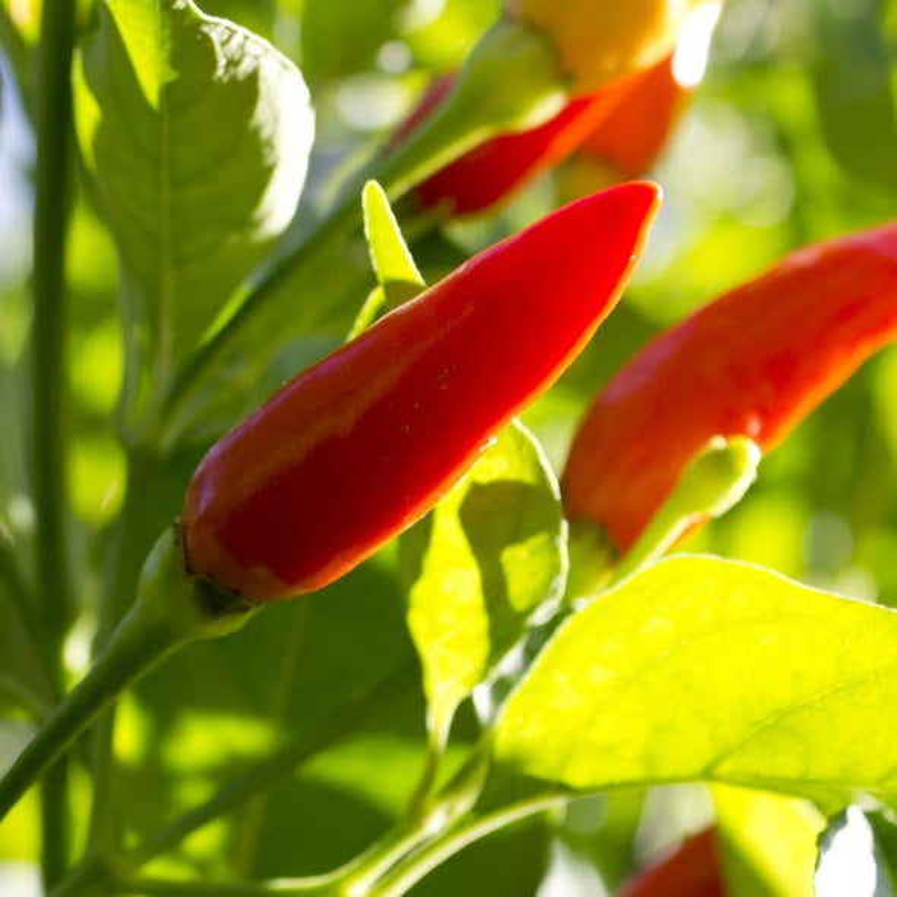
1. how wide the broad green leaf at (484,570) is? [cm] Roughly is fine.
roughly 2 centimeters
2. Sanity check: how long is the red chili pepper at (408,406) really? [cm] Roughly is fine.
Looks like 6 centimeters.
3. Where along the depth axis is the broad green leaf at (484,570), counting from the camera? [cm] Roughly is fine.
Its depth is about 26 centimeters.
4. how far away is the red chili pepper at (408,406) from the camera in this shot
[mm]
It's about 228 millimeters away.
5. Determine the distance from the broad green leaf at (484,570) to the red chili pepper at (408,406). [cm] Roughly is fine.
Approximately 4 centimeters.
